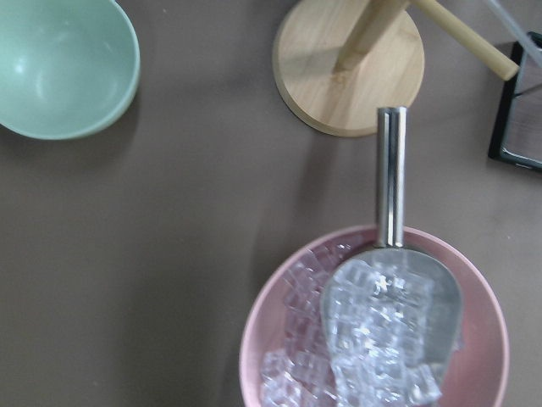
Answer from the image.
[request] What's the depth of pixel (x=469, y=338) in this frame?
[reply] 32.8 centimeters.
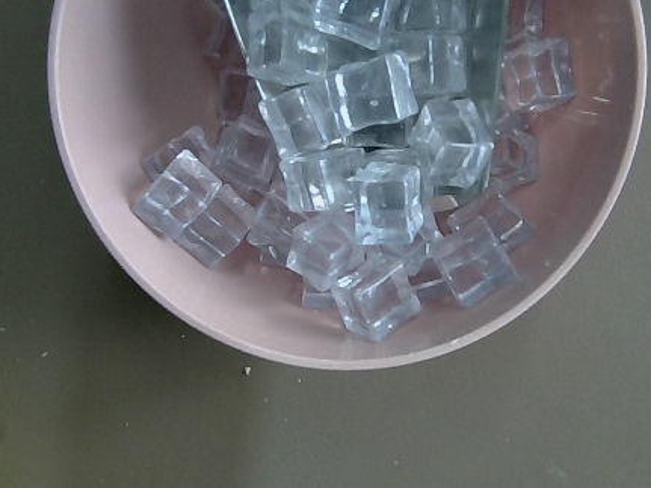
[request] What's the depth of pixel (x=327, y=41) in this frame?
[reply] 24.4 centimeters.
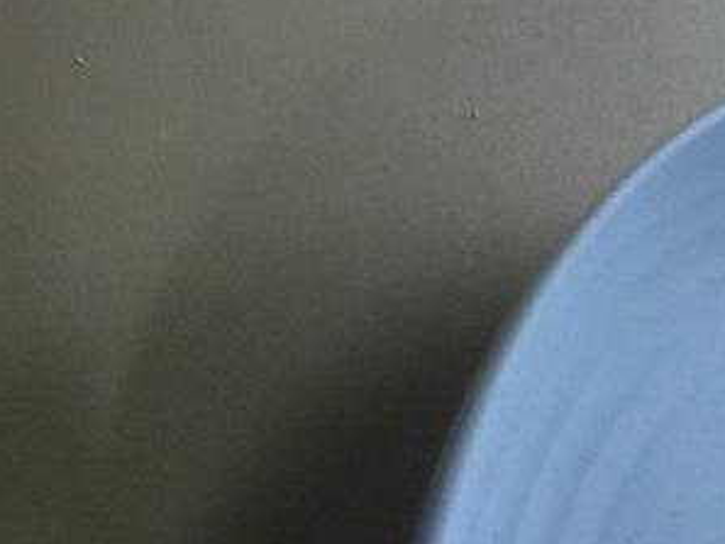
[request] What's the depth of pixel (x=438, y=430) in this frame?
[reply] 20.4 centimeters.
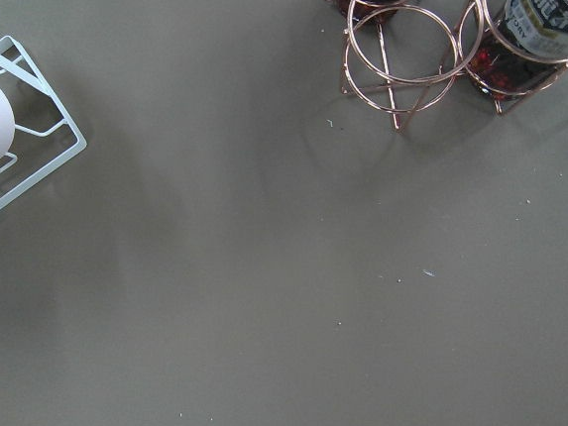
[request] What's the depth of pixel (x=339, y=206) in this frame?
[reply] 40.5 centimeters.
